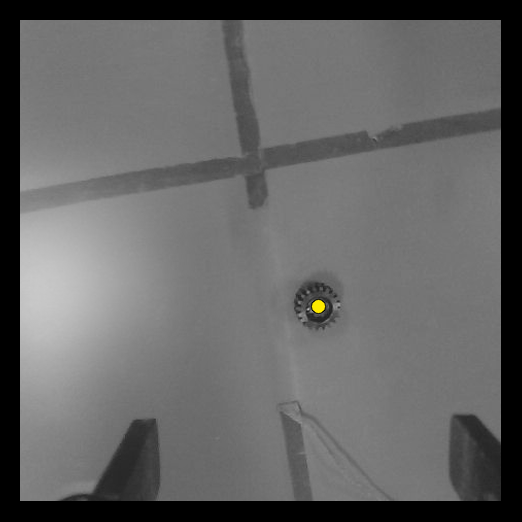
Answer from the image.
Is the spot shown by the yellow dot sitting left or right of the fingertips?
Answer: right
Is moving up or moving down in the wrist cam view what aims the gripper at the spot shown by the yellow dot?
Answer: up
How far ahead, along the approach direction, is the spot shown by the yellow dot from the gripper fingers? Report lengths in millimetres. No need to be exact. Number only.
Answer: 78
